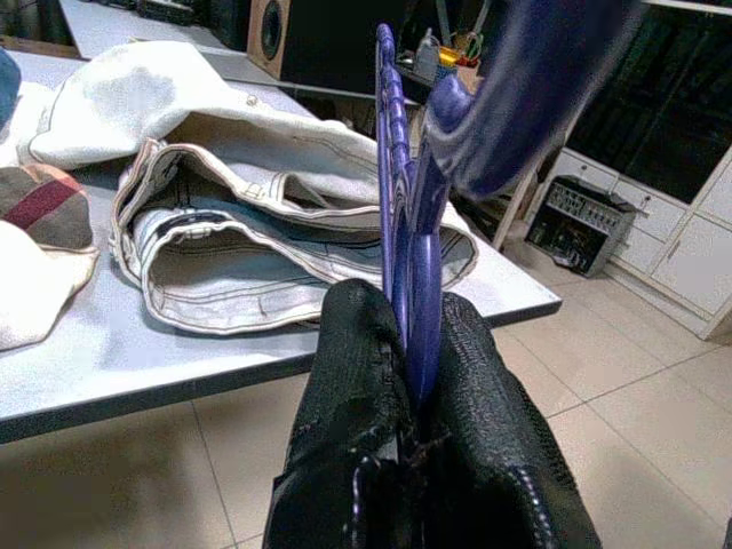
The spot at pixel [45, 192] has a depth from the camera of 29.5 cm.
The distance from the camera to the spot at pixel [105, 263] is 31.0 cm.
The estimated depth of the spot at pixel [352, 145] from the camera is 36.1 cm.
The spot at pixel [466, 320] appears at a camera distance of 7.8 cm.
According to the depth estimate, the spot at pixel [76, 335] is 25.2 cm from the camera.
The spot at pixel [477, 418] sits 6.0 cm from the camera.
